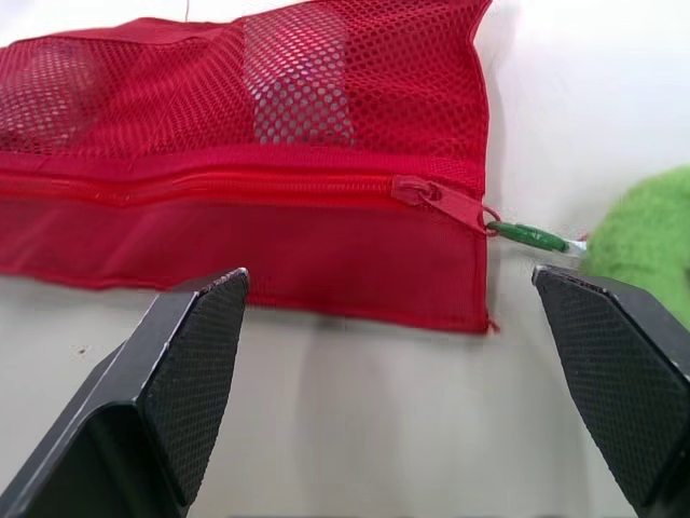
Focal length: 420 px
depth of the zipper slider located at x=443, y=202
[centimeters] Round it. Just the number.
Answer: 12
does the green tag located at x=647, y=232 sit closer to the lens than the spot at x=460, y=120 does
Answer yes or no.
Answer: Yes.
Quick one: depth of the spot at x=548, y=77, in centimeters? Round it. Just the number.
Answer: 16
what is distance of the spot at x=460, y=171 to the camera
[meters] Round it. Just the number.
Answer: 0.13
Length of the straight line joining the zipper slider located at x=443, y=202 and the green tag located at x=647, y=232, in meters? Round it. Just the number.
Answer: 0.05
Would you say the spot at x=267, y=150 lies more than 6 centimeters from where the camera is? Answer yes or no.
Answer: Yes.
